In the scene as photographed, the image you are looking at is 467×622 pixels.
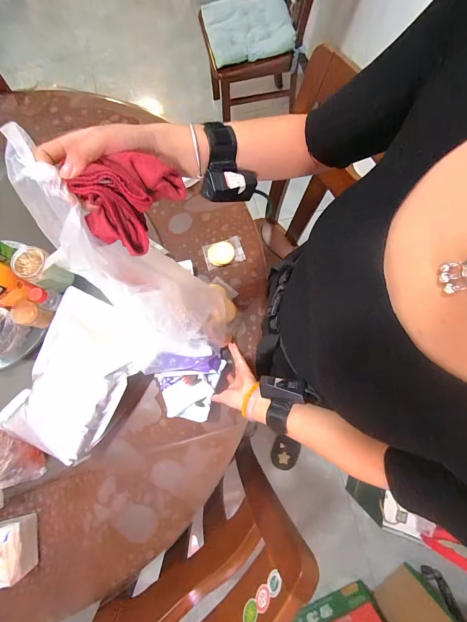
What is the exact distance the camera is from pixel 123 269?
350 mm

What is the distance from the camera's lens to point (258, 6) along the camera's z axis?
1.25 meters

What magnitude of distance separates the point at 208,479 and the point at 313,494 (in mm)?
981

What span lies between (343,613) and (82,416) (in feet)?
4.35

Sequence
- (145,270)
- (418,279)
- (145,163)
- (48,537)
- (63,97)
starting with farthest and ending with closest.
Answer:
(63,97)
(48,537)
(145,270)
(145,163)
(418,279)

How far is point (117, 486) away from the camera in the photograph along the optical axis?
1.915 feet

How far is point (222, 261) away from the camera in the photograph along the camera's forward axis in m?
0.69

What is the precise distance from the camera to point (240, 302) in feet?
2.18

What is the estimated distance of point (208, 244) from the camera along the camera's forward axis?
0.71m

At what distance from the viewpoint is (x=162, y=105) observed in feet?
6.53

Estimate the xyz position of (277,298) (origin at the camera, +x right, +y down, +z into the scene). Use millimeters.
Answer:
(70, -20, 436)

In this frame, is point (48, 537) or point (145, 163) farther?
point (48, 537)

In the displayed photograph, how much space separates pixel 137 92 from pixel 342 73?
1.84 m

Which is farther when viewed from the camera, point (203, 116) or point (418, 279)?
point (203, 116)

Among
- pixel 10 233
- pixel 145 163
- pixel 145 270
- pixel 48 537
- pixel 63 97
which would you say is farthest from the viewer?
pixel 10 233

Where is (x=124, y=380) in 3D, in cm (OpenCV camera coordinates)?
(-22.2, 14.1, 55.1)

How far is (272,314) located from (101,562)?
595 millimetres

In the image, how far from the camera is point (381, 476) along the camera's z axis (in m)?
0.33

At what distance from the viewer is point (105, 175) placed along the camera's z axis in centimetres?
26.2

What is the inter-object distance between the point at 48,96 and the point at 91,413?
3.068 feet

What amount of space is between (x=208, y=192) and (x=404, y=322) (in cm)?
25.3

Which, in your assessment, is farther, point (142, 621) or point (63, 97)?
point (63, 97)

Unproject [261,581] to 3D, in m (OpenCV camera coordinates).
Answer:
(0.043, 0.410, 0.411)
